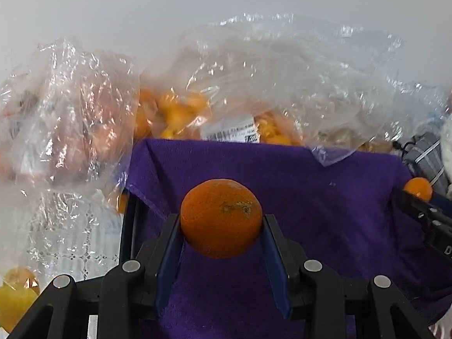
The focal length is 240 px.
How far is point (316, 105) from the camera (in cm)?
25.3
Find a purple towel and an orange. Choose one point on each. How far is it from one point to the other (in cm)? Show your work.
Purple towel: pixel (221, 338), depth ≈ 13.2 cm
Orange: pixel (219, 213), depth ≈ 10.4 cm
Offset in the image plane ≈ 10.0 cm
Depth offset = 13.2 − 10.4 = 2.8 cm
Distance = √(offset in the image plane² + depth offset²) = √(10.0² + 2.8²) = 10.4 cm
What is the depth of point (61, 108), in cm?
17.2
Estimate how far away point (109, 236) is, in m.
0.176
